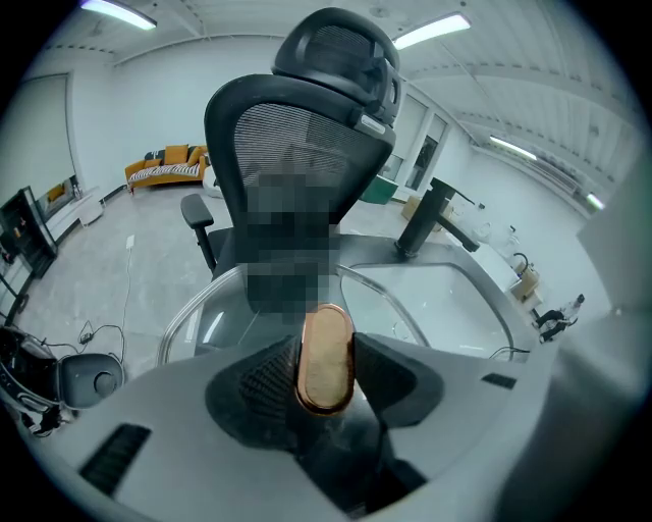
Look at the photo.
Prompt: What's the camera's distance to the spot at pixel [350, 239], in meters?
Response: Its depth is about 0.34 metres.

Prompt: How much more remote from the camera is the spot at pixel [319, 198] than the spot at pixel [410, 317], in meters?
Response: Approximately 0.22 metres.

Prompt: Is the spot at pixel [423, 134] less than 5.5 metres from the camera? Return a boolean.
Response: True

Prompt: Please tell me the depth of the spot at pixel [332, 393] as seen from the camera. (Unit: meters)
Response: I'd say 0.08 metres.

